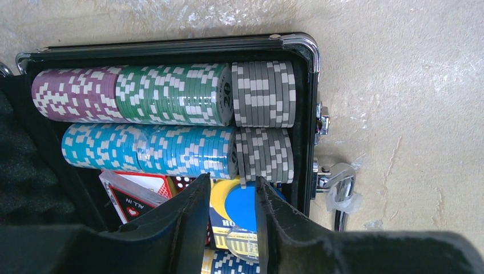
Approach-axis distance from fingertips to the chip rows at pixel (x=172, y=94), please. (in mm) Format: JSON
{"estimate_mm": 34}

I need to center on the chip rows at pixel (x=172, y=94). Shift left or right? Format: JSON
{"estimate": "left"}

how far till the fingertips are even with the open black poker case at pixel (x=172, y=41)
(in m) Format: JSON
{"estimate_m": 0.066}

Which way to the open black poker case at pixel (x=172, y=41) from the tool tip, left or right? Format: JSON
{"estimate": "left"}

